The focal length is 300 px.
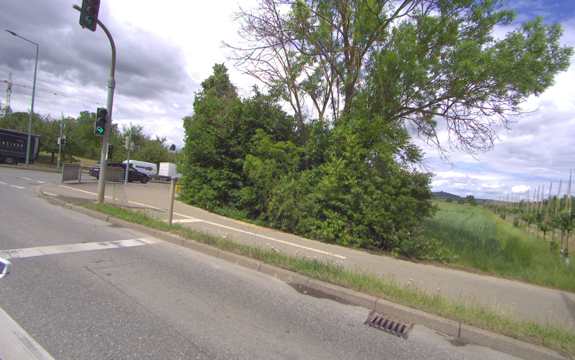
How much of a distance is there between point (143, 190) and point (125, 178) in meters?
7.79

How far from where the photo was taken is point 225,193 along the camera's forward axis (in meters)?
13.4

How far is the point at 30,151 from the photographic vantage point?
25.7 metres

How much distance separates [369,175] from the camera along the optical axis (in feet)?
40.2

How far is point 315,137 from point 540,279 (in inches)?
374

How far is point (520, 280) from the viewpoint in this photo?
8820 mm

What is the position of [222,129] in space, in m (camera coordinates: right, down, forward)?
(-3.01, -2.55, 13.36)

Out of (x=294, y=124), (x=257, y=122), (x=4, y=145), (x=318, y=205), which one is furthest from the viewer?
(x=4, y=145)

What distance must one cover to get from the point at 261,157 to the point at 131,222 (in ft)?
20.5

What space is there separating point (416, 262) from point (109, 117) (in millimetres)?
10872

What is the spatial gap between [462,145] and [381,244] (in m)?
4.13

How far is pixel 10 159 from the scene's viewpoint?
1171 inches

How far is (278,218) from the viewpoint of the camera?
11.3 meters

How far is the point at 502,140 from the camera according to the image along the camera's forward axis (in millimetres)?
8998

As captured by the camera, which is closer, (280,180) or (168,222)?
(168,222)

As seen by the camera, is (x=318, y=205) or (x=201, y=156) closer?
(x=318, y=205)

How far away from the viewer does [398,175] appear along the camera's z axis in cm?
1066

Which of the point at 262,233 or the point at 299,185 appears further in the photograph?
the point at 299,185

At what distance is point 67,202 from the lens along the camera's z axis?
9151mm

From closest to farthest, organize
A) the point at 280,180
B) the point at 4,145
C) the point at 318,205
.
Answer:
the point at 318,205, the point at 280,180, the point at 4,145

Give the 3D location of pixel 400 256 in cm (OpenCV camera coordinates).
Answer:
(370, 217, 980)

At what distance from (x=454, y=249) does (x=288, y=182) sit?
22.9 ft

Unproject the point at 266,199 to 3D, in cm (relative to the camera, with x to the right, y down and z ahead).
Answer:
(-86, 42, 1120)
